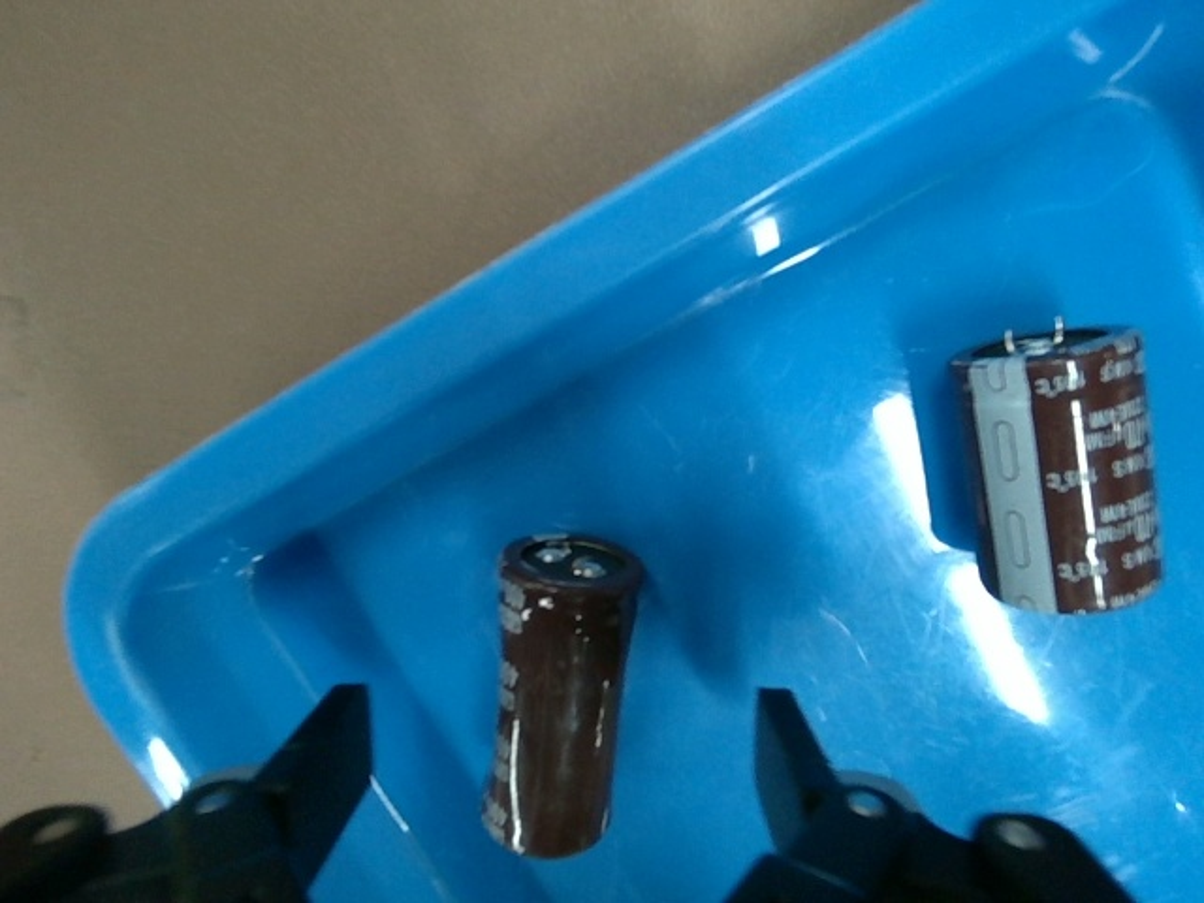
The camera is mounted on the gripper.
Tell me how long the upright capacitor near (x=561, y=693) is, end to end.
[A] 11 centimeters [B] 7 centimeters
B
